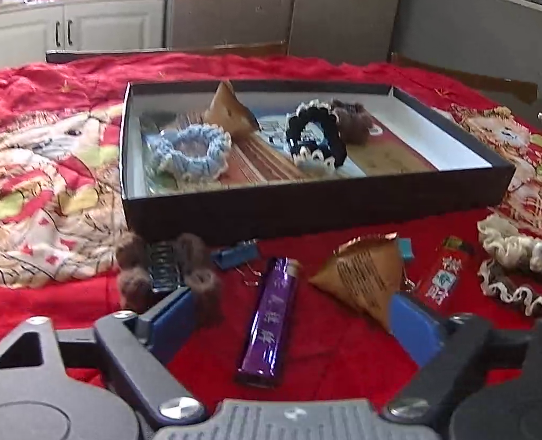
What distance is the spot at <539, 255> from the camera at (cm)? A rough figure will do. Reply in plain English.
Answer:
The range from the camera to the spot at <539, 255> is 22 cm.
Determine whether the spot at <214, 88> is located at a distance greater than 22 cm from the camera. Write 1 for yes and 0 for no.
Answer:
1
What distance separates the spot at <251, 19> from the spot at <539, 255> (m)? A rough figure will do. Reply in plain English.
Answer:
The direct distance between the spot at <251, 19> and the spot at <539, 255> works out to 1.36 m.
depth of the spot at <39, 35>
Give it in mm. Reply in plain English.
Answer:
The estimated depth of the spot at <39, 35> from the camera is 1379 mm.
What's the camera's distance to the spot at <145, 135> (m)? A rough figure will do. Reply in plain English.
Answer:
The estimated depth of the spot at <145, 135> from the camera is 0.35 m.
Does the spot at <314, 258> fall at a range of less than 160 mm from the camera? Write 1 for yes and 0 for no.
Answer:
0
